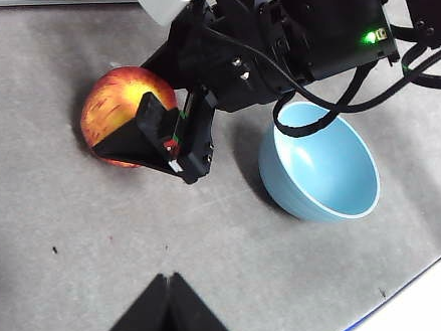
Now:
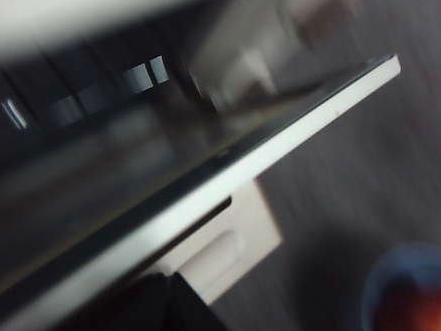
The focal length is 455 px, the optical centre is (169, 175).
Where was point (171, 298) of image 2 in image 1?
on the gripper
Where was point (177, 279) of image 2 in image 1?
on the gripper
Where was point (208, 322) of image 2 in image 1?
on the gripper
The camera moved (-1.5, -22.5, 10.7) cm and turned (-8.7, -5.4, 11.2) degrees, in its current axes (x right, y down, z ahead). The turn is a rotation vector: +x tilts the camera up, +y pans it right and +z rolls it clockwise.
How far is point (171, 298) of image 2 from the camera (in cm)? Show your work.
Same point in image 1: it moves with the camera, so can't triangulate
Depth ≈ 10.6 cm
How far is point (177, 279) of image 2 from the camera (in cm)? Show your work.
Same point in image 1: it moves with the camera, so can't triangulate
Depth ≈ 11.4 cm
